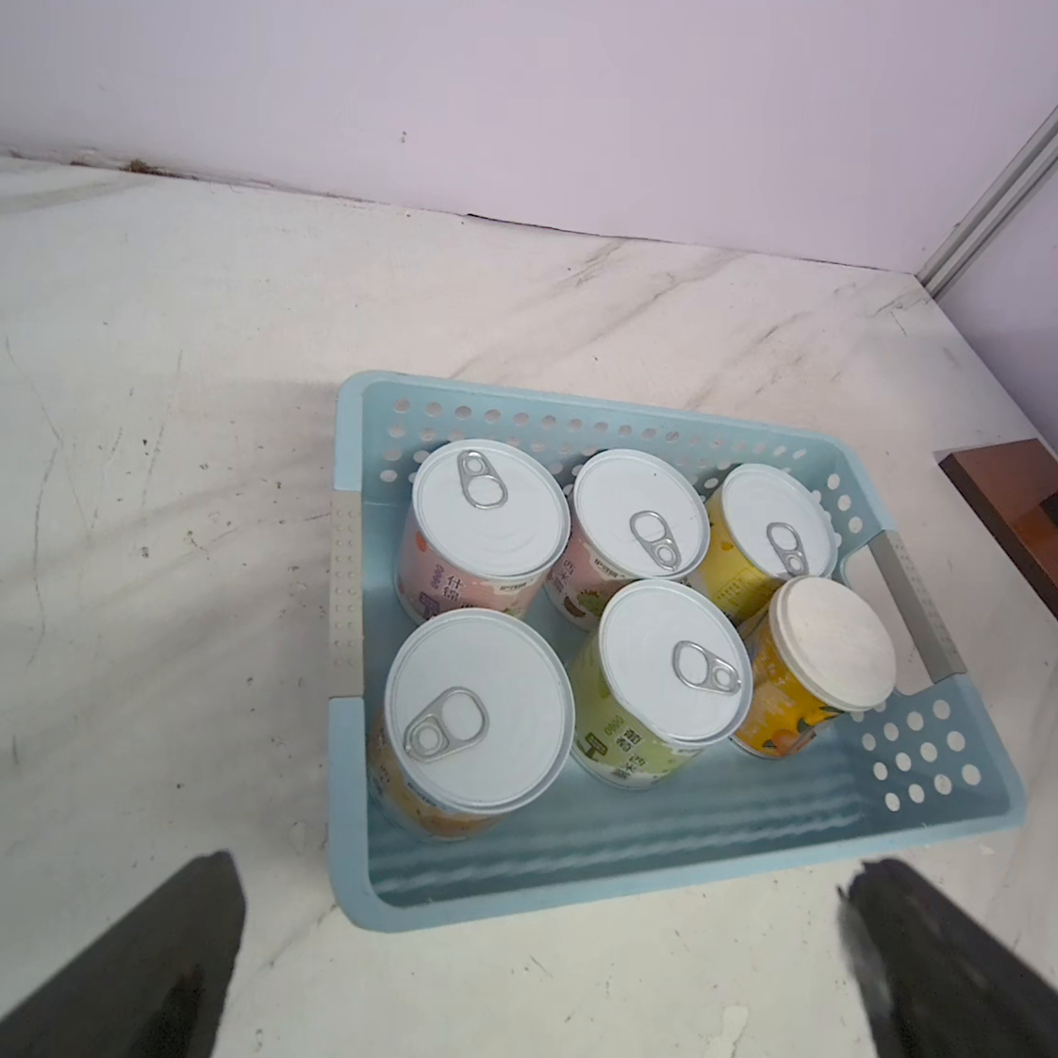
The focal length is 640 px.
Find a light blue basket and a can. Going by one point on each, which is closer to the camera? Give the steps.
Light blue basket: pixel (741, 816), depth ≈ 32.2 cm
Can: pixel (659, 678), depth ≈ 27.9 cm
Compare the depths: 27.9 < 32.2
Closer: can
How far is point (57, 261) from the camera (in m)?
0.36
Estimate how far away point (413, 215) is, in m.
0.50
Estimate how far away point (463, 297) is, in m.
0.47
